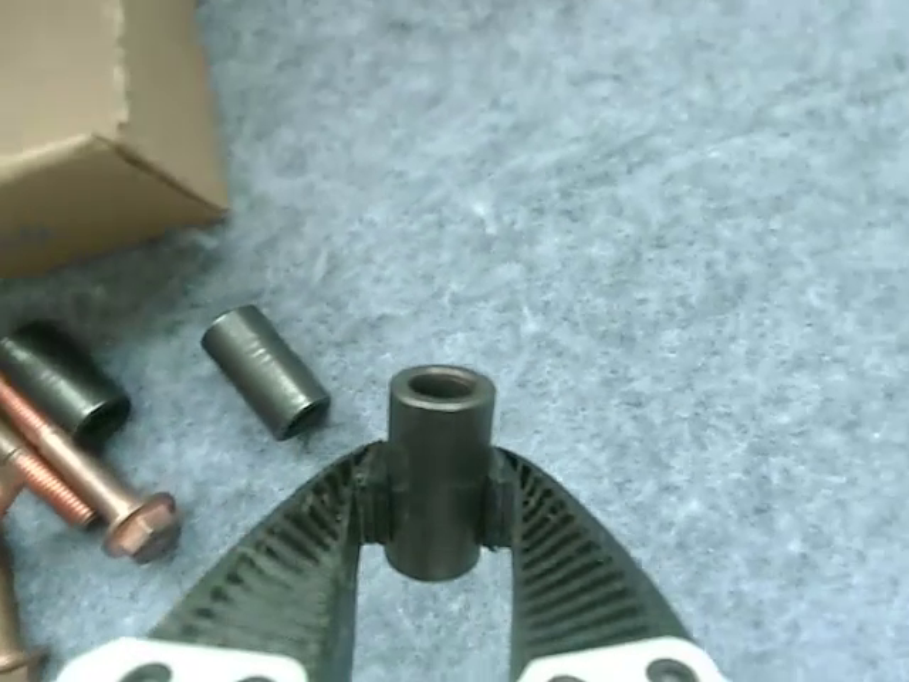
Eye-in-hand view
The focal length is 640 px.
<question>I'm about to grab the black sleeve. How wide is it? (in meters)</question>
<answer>0.017 m</answer>
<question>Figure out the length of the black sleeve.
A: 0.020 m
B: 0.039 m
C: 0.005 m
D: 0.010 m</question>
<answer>B</answer>
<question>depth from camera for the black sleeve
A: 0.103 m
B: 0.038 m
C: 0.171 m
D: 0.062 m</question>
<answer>A</answer>
